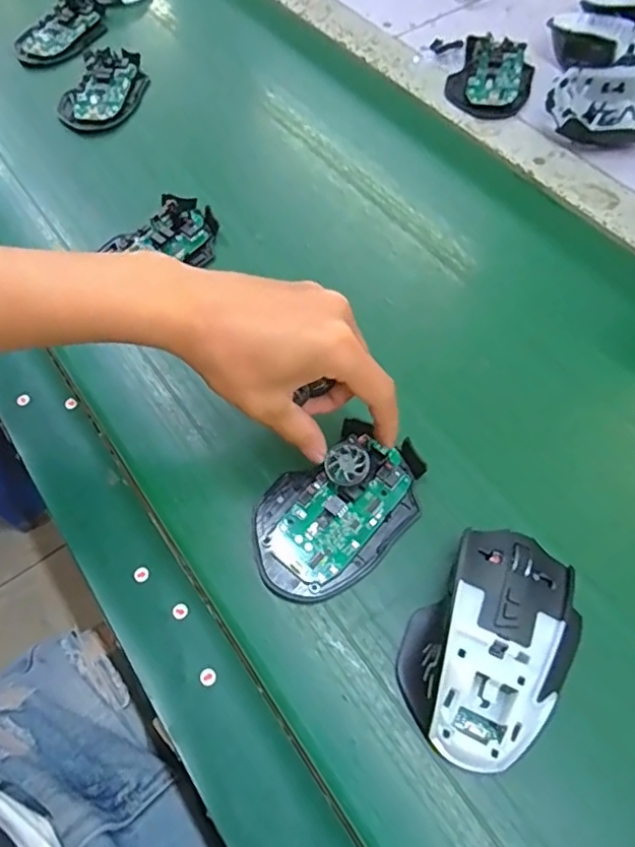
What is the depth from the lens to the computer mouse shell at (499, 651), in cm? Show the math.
Opposite edges: (556, 559), (435, 751)
True size across the line of sight ≈ 11.5 cm
Size in the image = sqrt((556 - 435)^2 + (751 - 559)^2) = 227 px
Focal length ≈ 590 px
Depth = focal length * true size / size in the image = 590 * 11.5 / 227 = 29.9 cm
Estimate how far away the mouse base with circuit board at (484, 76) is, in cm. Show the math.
Opposite edges: (446, 80), (532, 79)
True size across the line of sight ≈ 8.2 cm
Size in the image = sqrt((532 - 446)^2 + (80 - 79)^2) = 86 px
Depth = focal length * true size / size in the image = 590 * 8.2 / 86 = 56.3 cm
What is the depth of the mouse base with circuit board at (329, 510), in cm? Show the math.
Opposite edges: (263, 583), (409, 439)
True size across the line of sight ≈ 11.9 cm
Size in the image = sqrt((409 - 263)^2 + (583 - 439)^2) = 205 px
Depth = focal length * true size / size in the image = 590 * 11.9 / 205 = 34.2 cm
